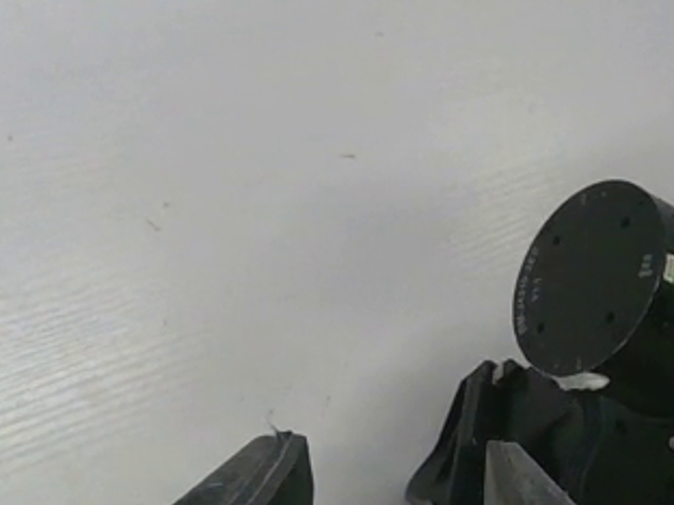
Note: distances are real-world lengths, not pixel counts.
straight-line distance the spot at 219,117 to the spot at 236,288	80 mm.
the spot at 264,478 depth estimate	120 mm.
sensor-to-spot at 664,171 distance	510 mm.
